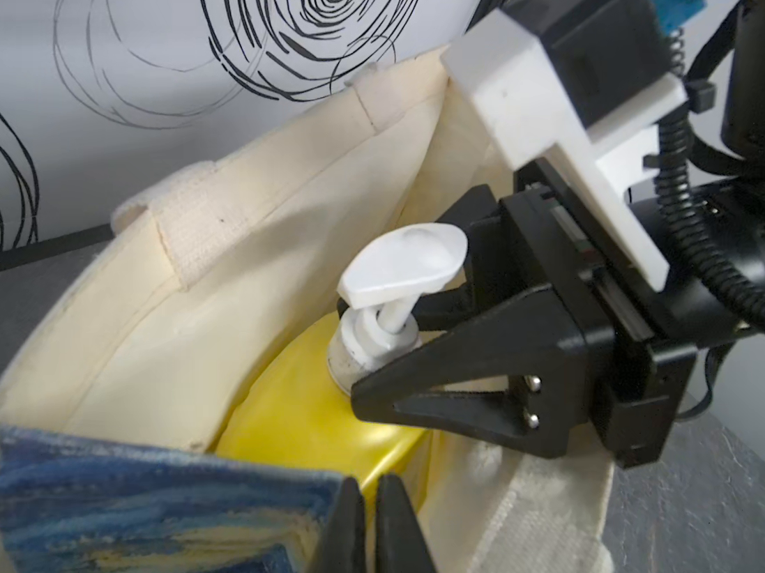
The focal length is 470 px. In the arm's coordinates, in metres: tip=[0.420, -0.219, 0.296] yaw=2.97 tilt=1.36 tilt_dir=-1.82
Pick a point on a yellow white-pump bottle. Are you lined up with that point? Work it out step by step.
Yellow white-pump bottle: at (352, 344)
Where the gripper would land, going straight down: below the image
Offset right in the image: about 0.007 m
Offset up in the image: about 0.060 m
Image right, in the arm's axes = (cos(yaw), sin(yaw)) = (cos(2.97), sin(2.97)) = (-0.985, 0.171)
Image up, in the arm's axes = (-sin(yaw), cos(yaw)) = (-0.171, -0.985)
Move = offset right * image right + offset up * image up = 0.007 * (-0.985, 0.171) + 0.060 * (-0.171, -0.985) = (-0.017, -0.058) m
Goal = tip + move = (0.420, -0.219) + (-0.017, -0.058) = (0.403, -0.277) m
Length of the move = sqrt((-0.017)^2 + (-0.058)^2) = 0.060 m
Lined up (within 0.02 m)? 0.060 >= 0.02, so no
